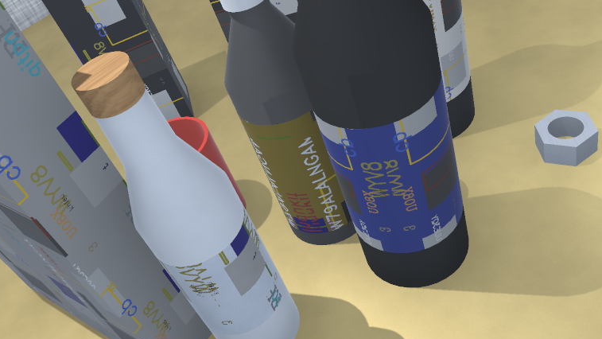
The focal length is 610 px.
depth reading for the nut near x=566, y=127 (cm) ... 48
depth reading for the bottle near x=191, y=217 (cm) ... 32
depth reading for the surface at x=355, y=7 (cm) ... 29
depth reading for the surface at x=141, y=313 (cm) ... 39
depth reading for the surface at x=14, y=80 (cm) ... 29
